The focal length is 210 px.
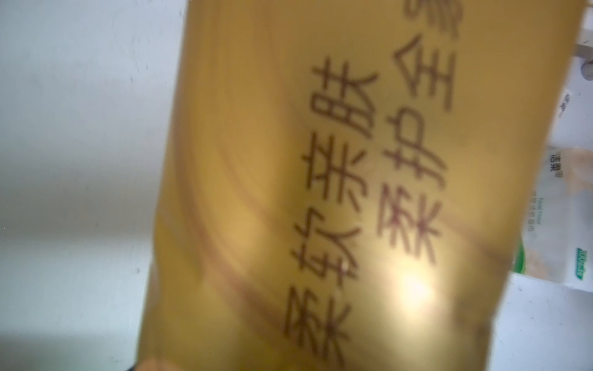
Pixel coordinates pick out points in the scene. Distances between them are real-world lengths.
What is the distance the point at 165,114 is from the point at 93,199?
0.321 ft

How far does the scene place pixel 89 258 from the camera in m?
0.186

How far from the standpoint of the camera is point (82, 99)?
0.651 feet

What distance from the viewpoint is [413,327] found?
5.26 inches

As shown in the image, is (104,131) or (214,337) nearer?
(214,337)

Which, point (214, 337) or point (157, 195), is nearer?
point (214, 337)

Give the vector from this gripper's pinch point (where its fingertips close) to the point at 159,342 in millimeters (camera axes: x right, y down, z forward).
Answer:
(-78, 34, 24)

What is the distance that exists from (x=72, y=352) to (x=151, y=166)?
0.532 feet

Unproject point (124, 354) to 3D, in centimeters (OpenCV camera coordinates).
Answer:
(-15.2, 14.0, 18.3)

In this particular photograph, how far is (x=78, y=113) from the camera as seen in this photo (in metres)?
0.197

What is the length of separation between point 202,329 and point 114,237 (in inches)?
6.78

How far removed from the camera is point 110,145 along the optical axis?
0.198 meters

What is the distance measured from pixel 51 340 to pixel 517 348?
18.19 inches

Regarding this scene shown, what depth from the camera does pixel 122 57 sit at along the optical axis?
8.15 inches

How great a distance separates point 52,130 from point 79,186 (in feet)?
0.182

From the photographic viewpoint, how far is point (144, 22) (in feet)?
0.700

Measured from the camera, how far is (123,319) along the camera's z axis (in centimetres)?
18.5

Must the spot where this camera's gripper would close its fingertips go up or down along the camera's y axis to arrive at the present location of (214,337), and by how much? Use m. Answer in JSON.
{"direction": "down", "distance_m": 0.025}

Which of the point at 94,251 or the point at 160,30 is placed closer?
the point at 94,251

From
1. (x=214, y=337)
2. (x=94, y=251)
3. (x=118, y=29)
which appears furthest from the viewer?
(x=118, y=29)

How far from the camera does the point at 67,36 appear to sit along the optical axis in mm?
203

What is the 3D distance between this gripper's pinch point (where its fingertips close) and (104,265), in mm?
197

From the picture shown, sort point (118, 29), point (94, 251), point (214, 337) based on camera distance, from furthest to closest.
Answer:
point (118, 29) > point (94, 251) > point (214, 337)

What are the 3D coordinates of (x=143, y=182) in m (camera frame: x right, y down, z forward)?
(-0.146, -0.002, 0.198)

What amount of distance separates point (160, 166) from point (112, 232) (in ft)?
0.228

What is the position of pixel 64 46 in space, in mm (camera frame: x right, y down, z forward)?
(-225, -126, 201)
